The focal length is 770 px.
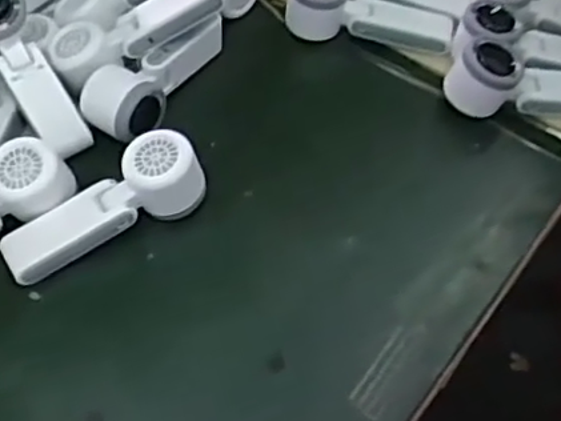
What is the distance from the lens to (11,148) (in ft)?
2.010

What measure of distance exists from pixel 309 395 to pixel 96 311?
17.7cm

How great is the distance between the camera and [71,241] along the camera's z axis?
59.8 cm

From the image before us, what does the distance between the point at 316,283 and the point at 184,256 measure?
0.112 metres

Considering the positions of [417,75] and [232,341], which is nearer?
[232,341]

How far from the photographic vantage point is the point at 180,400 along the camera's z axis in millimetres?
547

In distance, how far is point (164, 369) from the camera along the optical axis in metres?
0.565

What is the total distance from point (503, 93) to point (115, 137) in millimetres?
345

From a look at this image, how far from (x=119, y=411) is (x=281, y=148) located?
32.6 centimetres

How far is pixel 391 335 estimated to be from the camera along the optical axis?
0.572 meters

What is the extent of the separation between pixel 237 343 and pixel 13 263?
185mm

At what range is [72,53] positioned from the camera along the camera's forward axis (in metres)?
0.683

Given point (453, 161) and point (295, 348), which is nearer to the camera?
point (295, 348)

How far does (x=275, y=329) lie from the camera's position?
57.6cm

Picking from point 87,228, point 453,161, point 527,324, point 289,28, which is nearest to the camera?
point 87,228

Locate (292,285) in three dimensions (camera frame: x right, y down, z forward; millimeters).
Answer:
(9, 59, 597)

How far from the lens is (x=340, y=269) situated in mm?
599

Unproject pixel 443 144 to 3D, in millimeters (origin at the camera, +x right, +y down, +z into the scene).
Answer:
(152, -61, 712)

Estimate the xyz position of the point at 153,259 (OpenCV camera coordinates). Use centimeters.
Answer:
(-10.3, 4.0, 62.8)

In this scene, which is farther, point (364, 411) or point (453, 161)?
point (453, 161)

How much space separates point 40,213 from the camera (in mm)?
621

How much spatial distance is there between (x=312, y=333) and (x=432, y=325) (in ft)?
0.301

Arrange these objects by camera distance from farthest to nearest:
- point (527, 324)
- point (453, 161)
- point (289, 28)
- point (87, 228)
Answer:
point (527, 324), point (289, 28), point (453, 161), point (87, 228)
